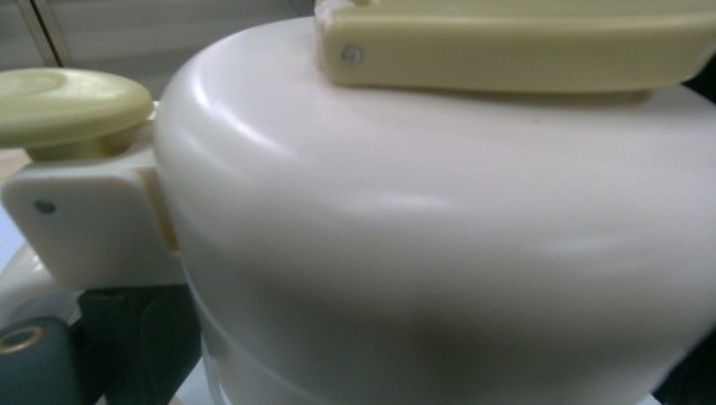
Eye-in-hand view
From the camera, how far is the point at [97, 17] (cm)?

About 106.6 centimetres.

dist the point at [105, 68] to the point at [26, 32] (cm)?

About 18.9 centimetres.

Which is closer: the point at [274, 16], the point at [105, 68]?

The point at [105, 68].

What is the true 3D distance from the point at [44, 36] to the point at [44, 44] (cm)?

About 2.3 centimetres.

